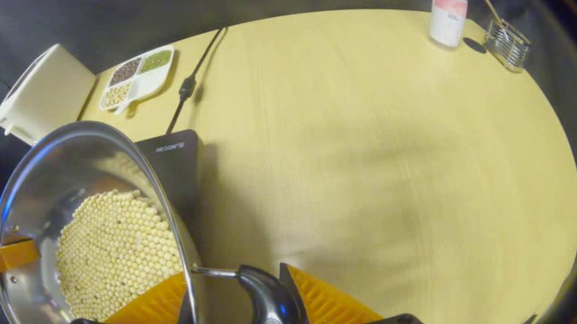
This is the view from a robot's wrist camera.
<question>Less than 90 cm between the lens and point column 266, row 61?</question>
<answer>Yes.</answer>
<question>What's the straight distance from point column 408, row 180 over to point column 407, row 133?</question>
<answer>6.6 cm.</answer>
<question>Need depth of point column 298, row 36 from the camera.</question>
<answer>37.0 cm.</answer>
